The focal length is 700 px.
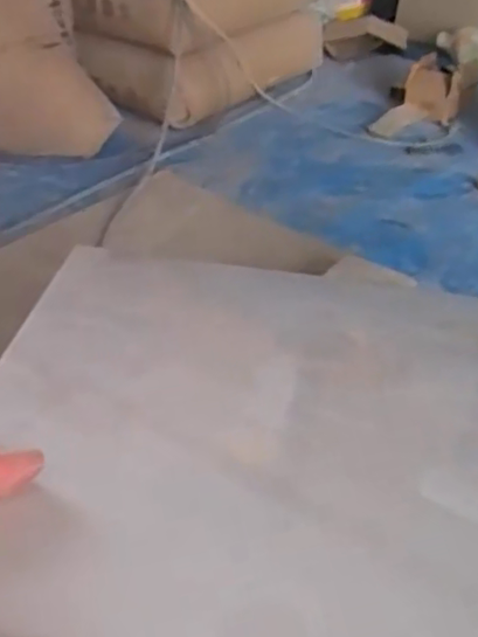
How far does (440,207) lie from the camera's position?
104.7 cm

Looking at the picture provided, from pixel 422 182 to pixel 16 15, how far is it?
685 millimetres

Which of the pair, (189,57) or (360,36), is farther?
(360,36)

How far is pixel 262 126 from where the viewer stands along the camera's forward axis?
127.7 cm

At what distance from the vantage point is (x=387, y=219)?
1020mm

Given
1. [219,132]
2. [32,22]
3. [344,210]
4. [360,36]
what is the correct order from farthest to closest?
[360,36] > [219,132] > [32,22] > [344,210]

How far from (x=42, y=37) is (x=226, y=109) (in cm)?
34.0

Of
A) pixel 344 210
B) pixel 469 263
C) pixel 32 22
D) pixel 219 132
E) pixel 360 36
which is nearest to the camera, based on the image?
pixel 469 263

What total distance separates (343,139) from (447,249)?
36.5cm

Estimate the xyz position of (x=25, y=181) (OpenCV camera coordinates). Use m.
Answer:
(-0.347, -0.220, 1.168)

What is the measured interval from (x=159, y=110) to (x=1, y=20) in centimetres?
30.3

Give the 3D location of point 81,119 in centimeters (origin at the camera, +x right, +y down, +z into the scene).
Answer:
(-27.1, -34.0, 124.3)

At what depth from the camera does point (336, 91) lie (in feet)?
4.594

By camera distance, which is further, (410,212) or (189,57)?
(189,57)

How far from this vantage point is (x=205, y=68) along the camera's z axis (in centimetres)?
126.6

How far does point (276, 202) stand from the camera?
3.455 ft

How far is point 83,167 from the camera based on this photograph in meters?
1.187

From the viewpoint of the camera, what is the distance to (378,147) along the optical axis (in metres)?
1.208

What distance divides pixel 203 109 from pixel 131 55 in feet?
0.513

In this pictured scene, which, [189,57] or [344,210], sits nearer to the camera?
[344,210]

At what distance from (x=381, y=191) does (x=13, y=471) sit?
2.999 ft

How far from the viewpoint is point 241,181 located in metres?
1.111

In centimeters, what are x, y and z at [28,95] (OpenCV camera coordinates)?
(-34.5, -36.5, 119.3)
